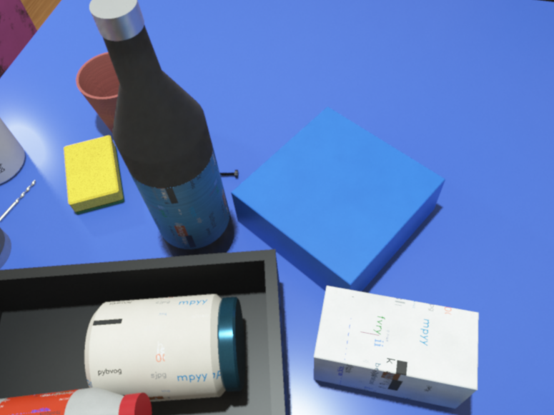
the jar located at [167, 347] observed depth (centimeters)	42
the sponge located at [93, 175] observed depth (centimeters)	60
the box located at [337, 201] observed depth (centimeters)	52
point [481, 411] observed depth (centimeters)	47
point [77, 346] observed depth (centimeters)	52
